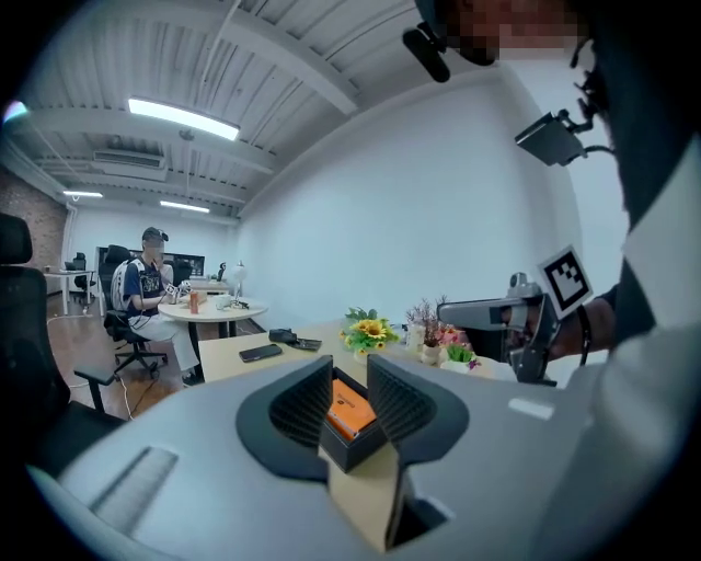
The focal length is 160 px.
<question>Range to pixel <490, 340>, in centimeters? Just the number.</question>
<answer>16.5</answer>
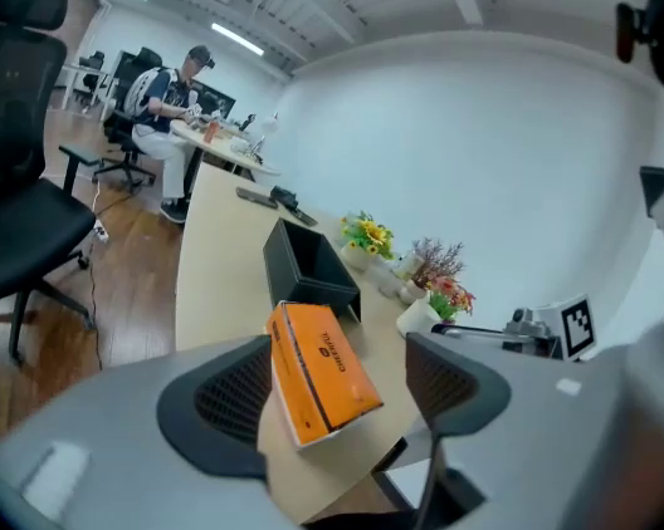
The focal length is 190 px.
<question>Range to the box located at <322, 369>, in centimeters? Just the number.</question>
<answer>18.7</answer>
